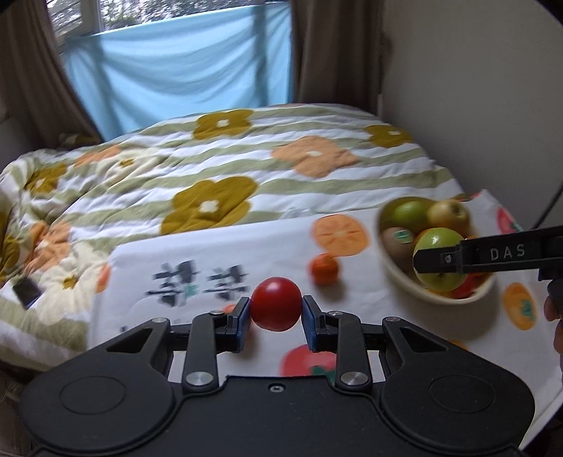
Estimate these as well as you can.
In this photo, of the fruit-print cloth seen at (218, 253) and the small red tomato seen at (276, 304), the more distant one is the fruit-print cloth.
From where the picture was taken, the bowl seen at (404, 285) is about 280 mm away.
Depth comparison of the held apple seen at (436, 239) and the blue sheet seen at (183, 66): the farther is the blue sheet.
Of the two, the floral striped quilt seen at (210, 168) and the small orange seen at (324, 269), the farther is the floral striped quilt.
